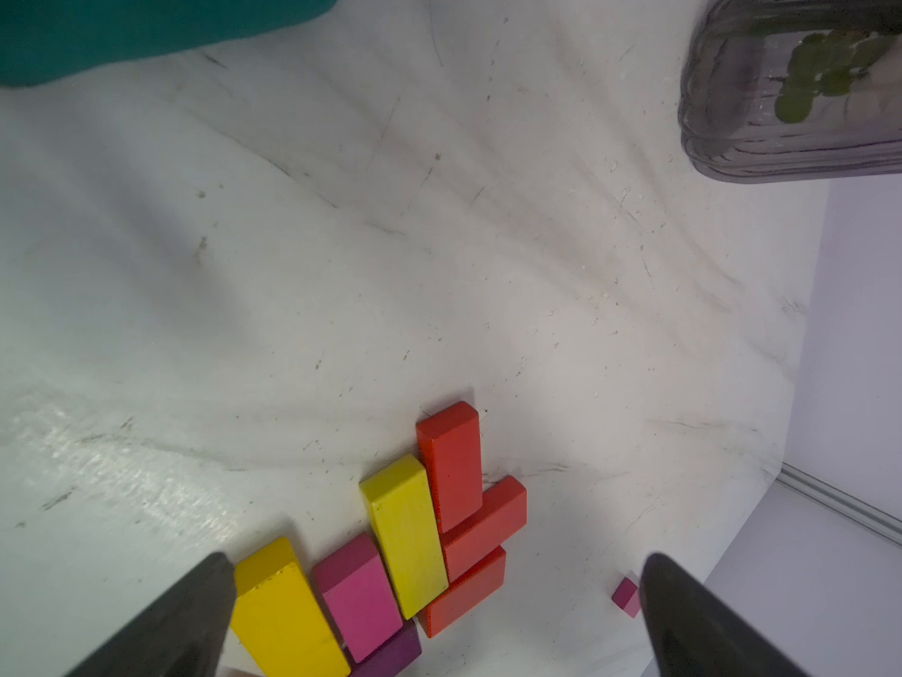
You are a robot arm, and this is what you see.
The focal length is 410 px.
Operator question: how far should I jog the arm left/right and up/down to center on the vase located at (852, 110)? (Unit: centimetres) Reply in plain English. It needs 17.9 centimeters to the right and 9.3 centimeters up.
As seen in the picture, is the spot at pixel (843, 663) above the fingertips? No.
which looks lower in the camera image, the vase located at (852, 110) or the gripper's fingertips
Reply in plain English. The gripper's fingertips are lower in the camera image.
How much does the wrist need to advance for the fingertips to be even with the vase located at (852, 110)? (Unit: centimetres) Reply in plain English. I'd say 13.9 centimeters.
